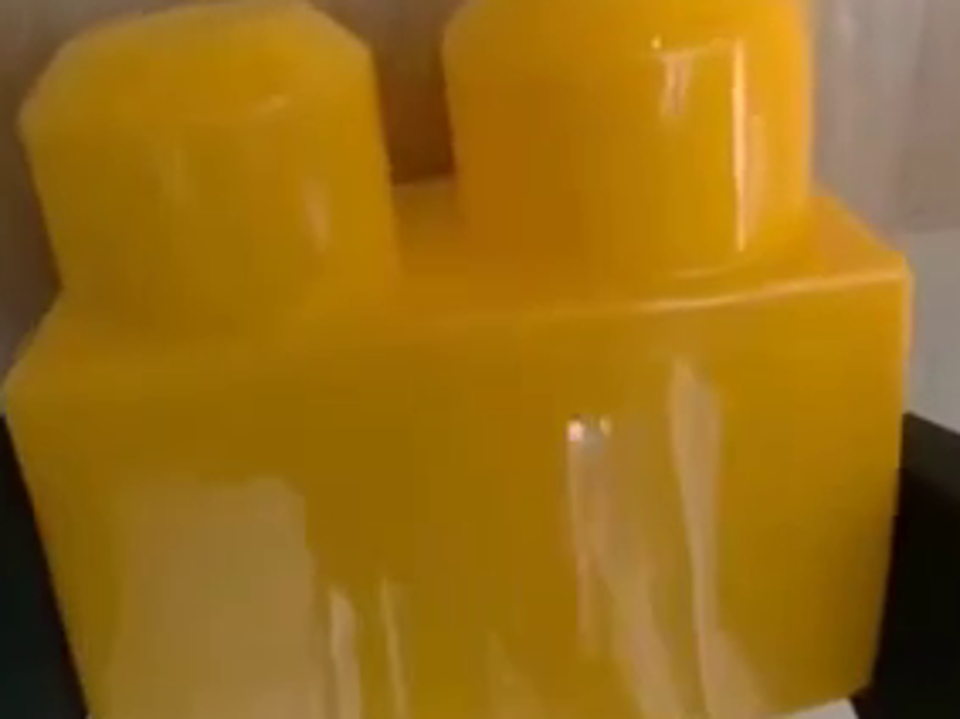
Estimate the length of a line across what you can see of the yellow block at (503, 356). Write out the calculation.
Real span ≈ 6.0 cm
Endpoints: (12, 426), (909, 299)
Span in pixels = √((909 - 12)² + (426 - 299)²) = 906 px
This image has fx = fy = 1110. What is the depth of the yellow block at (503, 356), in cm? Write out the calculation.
Depth = focal length · real span / span in pixels = 1110 · 6.0 / 906 = 7.4 cm
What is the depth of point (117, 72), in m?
0.072
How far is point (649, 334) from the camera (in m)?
0.073
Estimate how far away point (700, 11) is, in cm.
7.0
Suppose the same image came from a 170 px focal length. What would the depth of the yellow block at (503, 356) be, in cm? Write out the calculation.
Depth = focal length · real span / span in pixels = 170 · 6.0 / 906 = 1.1 cm
